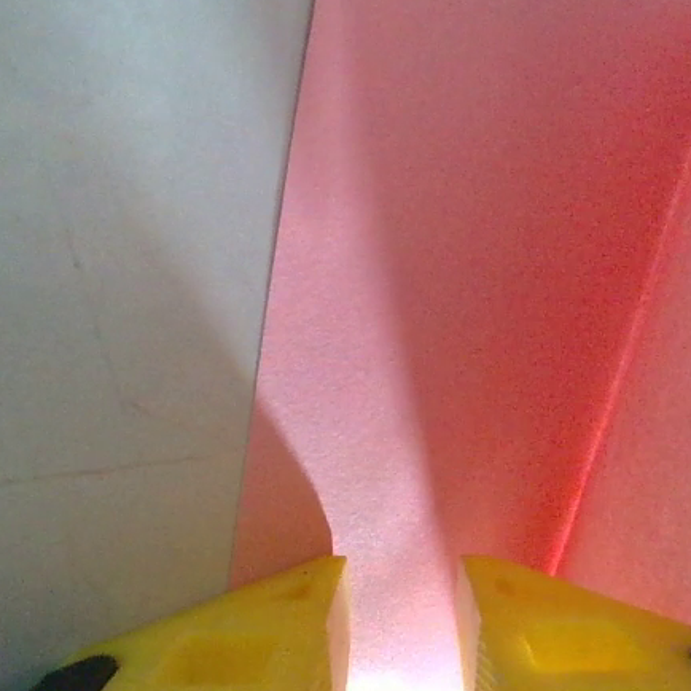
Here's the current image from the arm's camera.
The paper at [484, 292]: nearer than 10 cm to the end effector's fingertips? Yes.
